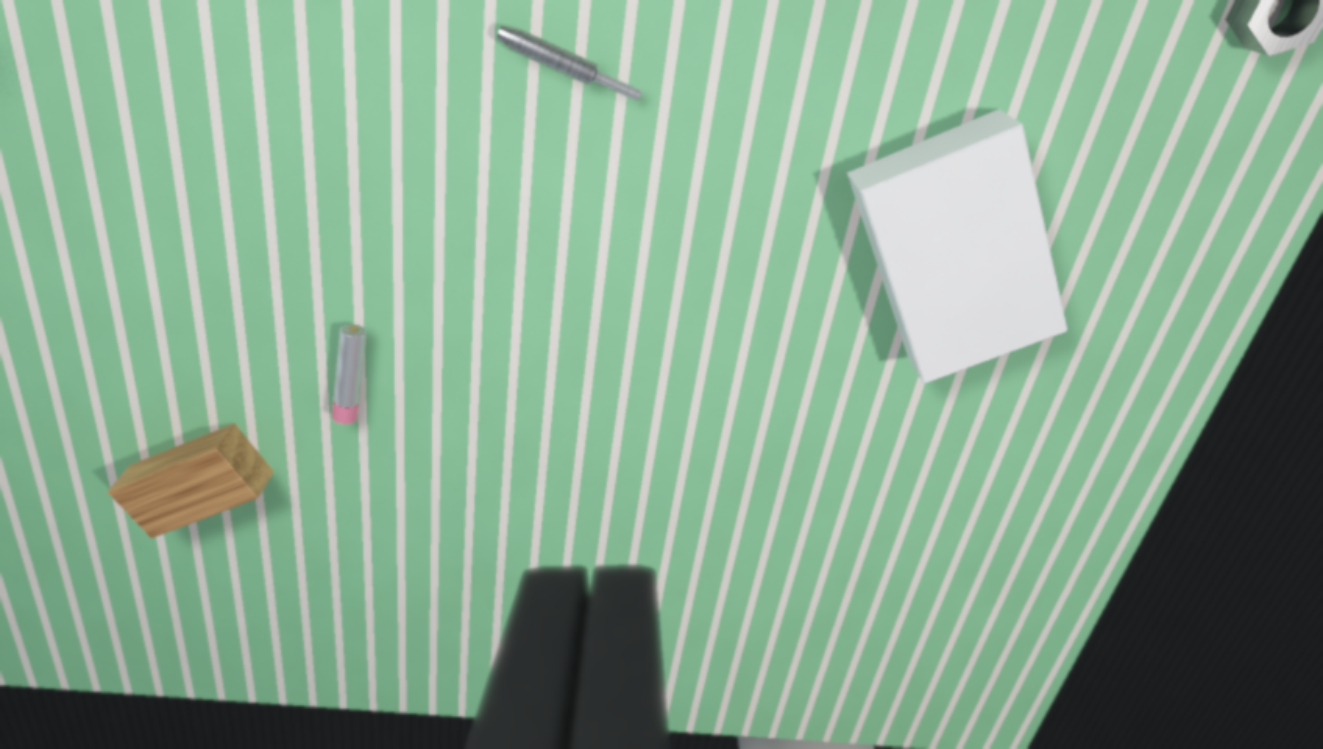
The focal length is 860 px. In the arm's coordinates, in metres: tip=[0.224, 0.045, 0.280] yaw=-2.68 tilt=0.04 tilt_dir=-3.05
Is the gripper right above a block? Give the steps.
Block: pixel (192, 481)
Spot straight below the gripper: (620, 92)
Gap right in the picture ≈ -0.192 m
Gap up in the picture ≈ -0.150 m
Picture right, in the arm's axes = (cos(yaw), sin(yaw)) = (cos(-2.68), sin(-2.68)) = (-0.895, -0.445)
Picture up, in the arm's axes = (-sin(yaw), cos(yaw)) = (0.445, -0.895)
Move = gap right × picture right + gap up × picture up = -0.192 × (-0.895, -0.445) + (-0.150) × (0.445, -0.895) = (0.105, 0.220) m
Goal = tip + move = (0.224, 0.045) + (0.105, 0.220) = (0.329, 0.265) m
Distance to move = √(0.105² + 0.220²) = 0.244 m
Lined up (within 0.02 m)? 0.244 ≥ 0.02, so no
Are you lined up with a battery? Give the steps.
Battery: pixel (348, 373)
Spot straight below the gripper: (620, 92)
Gap right in the picture ≈ -0.118 m
Gap up in the picture ≈ -0.105 m
Picture right, in the arm's axes = (cos(yaw), sin(yaw)) = (cos(-2.68), sin(-2.68)) = (-0.895, -0.445)
Picture up, in the arm's axes = (-sin(yaw), cos(yaw)) = (0.445, -0.895)
Move = gap right × picture right + gap up × picture up = -0.118 × (-0.895, -0.445) + (-0.105) × (0.445, -0.895) = (0.059, 0.146) m
Goal = tip + move = (0.224, 0.045) + (0.059, 0.146) = (0.283, 0.191) m
Distance to move = √(0.059² + 0.146²) = 0.157 m
Lined up (within 0.02 m)? 0.157 ≥ 0.02, so no
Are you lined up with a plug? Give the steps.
Plug: pixel (560, 60)
Spot straight below the gripper: (620, 92)
Gap right in the picture ≈ -0.020 m
Gap up in the picture ≈ 0.014 m
Picture right, in the arm's axes = (cos(yaw), sin(yaw)) = (cos(-2.68), sin(-2.68)) = (-0.895, -0.445)
Picture up, in the arm's axes = (-sin(yaw), cos(yaw)) = (0.445, -0.895)
Move = gap right × picture right + gap up × picture up = -0.020 × (-0.895, -0.445) + 0.014 × (0.445, -0.895) = (0.024, -0.004) m
Goal = tip + move = (0.224, 0.045) + (0.024, -0.004) = (0.248, 0.041) m
Distance to move = √(0.024² + (-0.004)²) = 0.024 m
Lined up (within 0.02 m)? 0.024 ≥ 0.02, so no
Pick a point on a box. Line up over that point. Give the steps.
Box: pixel (961, 245)
Spot straight below the gripper: (620, 92)
Gap right in the picture ≈ 0.124 m
Gap up in the picture ≈ -0.055 m
Picture right, in the arm's axes = (cos(yaw), sin(yaw)) = (cos(-2.68), sin(-2.68)) = (-0.895, -0.445)
Picture up, in the arm's axes = (-sin(yaw), cos(yaw)) = (0.445, -0.895)
Move = gap right × picture right + gap up × picture up = 0.124 × (-0.895, -0.445) + (-0.055) × (0.445, -0.895) = (-0.135, -0.006) m
Goal = tip + move = (0.224, 0.045) + (-0.135, -0.006) = (0.089, 0.039) m
Distance to move = √((-0.135)² + (-0.006)²) = 0.135 m
Lined up already (within 0.02 m)? 0.135 ≥ 0.02, so no
